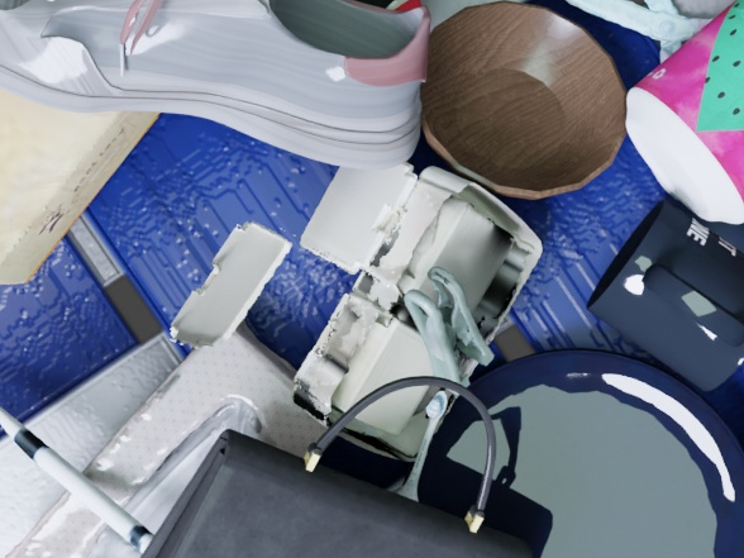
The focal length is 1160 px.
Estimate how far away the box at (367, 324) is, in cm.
58.4
